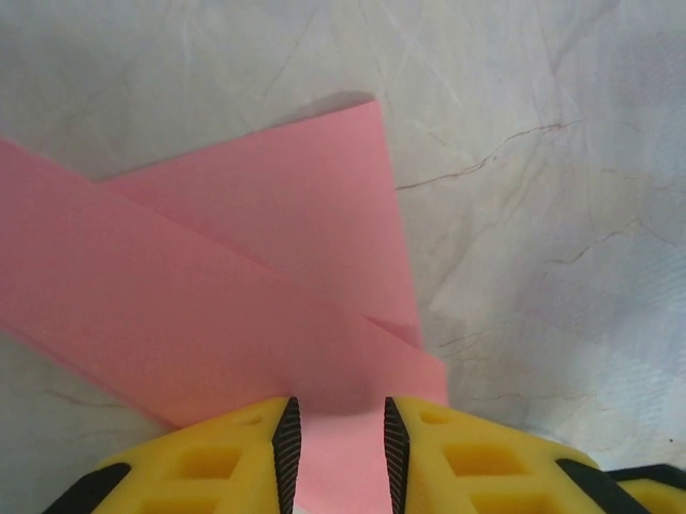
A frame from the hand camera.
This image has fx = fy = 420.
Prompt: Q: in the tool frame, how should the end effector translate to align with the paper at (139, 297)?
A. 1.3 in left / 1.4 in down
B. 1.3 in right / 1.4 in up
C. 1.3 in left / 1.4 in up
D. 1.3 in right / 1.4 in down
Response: C

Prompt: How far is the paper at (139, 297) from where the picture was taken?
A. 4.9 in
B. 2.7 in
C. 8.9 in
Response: B

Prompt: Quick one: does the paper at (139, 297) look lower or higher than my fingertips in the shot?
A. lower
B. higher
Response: B

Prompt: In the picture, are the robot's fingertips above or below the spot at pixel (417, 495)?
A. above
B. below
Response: A

